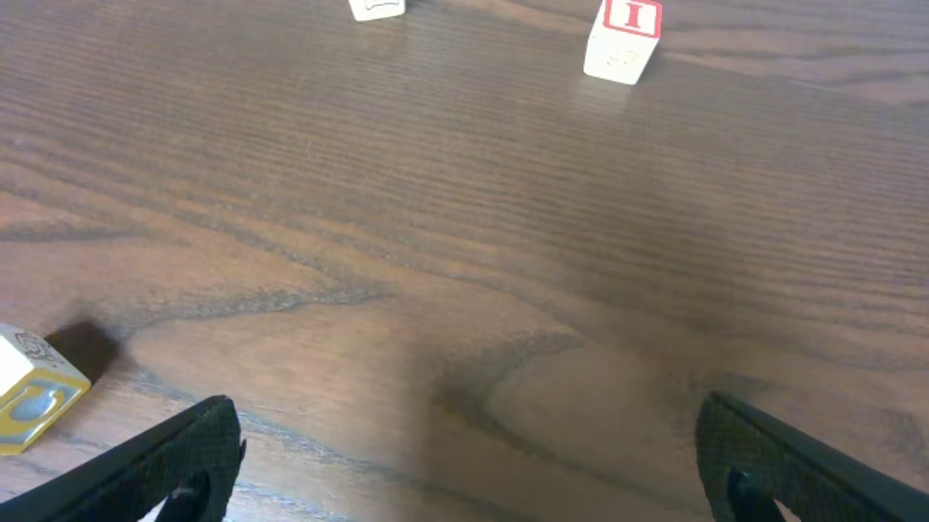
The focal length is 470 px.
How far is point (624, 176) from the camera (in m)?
0.230
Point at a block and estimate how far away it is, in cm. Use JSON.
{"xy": [624, 38], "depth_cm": 23.4}
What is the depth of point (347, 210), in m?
0.211
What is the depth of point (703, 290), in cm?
20.6
